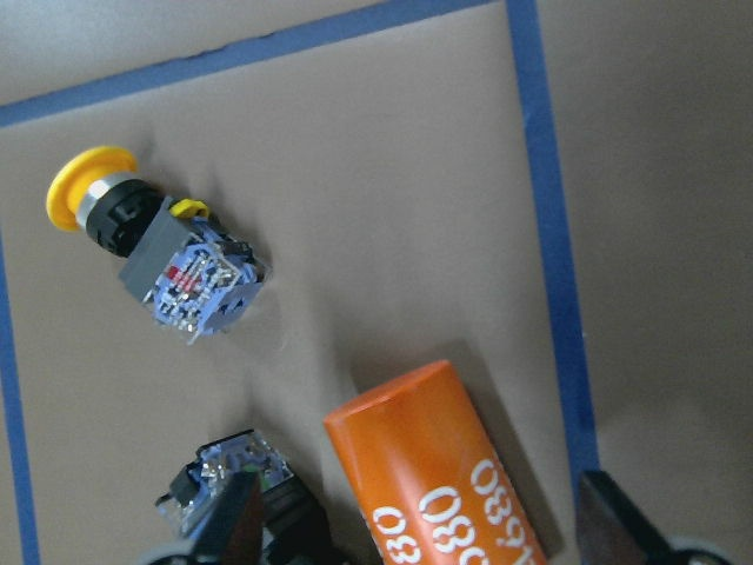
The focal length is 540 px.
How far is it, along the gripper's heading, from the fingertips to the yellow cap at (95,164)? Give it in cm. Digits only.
4.6
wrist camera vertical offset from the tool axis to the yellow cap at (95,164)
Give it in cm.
up: 9.7
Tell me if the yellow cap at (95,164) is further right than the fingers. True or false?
False
